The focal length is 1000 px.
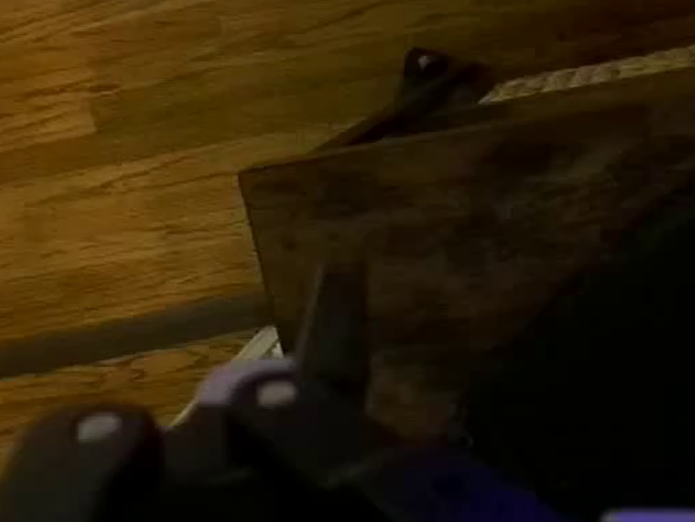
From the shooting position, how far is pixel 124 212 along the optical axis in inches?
67.07

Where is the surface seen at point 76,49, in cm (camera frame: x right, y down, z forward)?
(-42.8, -33.9, 163.3)

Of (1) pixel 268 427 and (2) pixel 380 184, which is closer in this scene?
(1) pixel 268 427

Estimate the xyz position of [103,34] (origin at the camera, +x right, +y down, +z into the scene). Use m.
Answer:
(-0.381, -0.359, 1.611)

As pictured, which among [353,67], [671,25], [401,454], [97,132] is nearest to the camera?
[401,454]

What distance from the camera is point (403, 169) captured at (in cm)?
67.6

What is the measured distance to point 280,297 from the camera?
2.397ft

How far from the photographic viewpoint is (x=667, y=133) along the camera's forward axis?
61.8 cm

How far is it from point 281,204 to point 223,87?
915 mm

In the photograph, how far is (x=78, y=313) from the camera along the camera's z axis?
1.794m

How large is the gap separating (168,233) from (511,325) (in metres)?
1.089

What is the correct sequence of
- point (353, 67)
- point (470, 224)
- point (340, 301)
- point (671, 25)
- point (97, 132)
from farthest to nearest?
point (97, 132), point (353, 67), point (671, 25), point (470, 224), point (340, 301)

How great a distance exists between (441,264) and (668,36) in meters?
0.842

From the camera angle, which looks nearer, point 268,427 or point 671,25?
point 268,427

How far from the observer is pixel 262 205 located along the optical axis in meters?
0.714

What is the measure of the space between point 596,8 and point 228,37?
563 millimetres

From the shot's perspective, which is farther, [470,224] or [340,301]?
[470,224]

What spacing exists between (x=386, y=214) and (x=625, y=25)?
2.739 feet

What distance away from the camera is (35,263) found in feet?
5.858

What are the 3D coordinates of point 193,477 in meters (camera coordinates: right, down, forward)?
(-0.017, 0.024, 0.114)

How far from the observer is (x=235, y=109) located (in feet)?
5.209

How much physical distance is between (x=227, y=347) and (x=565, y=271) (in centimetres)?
113.1

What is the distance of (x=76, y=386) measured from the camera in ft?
6.045
